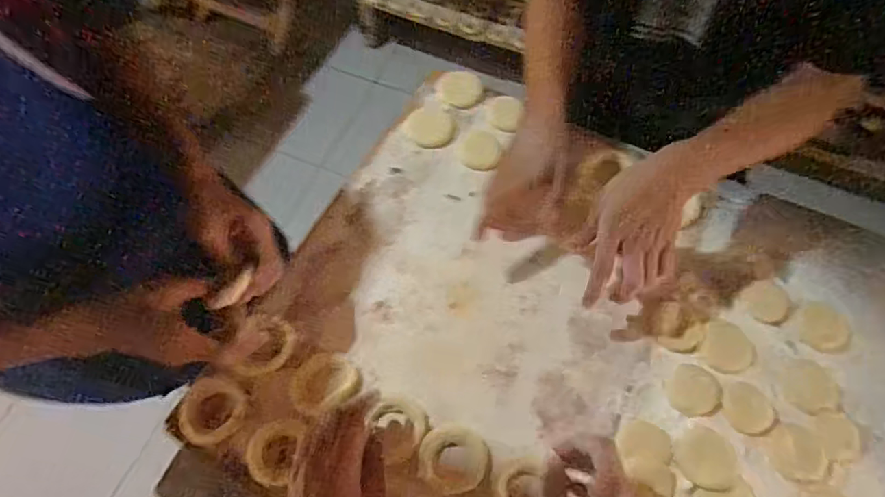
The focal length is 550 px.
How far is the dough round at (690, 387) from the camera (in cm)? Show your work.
Edges: (665, 390), (722, 390)
True span ≈ 6.0 cm
Span in the image = 722 − 665 = 57 px
Depth = focal length × true span / span in the image = 550 × 6.0 / 57 = 57.9 cm
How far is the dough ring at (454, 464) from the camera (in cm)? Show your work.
Edges: (418, 460), (489, 460)
True span ≈ 7.3 cm
Span in the image = 489 − 418 = 71 px
Depth = focal length × true span / span in the image = 550 × 7.3 / 71 = 56.5 cm
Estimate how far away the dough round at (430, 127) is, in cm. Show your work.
Edges: (404, 127), (457, 127)
True span ≈ 7.1 cm
Span in the image = 457 − 404 = 53 px
Depth = focal length × true span / span in the image = 550 × 7.1 / 53 = 73.7 cm
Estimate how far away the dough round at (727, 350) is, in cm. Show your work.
Edges: (700, 349), (754, 349)
True span ≈ 6.0 cm
Span in the image = 754 − 700 = 54 px
Depth = focal length × true span / span in the image = 550 × 6.0 / 54 = 61.1 cm
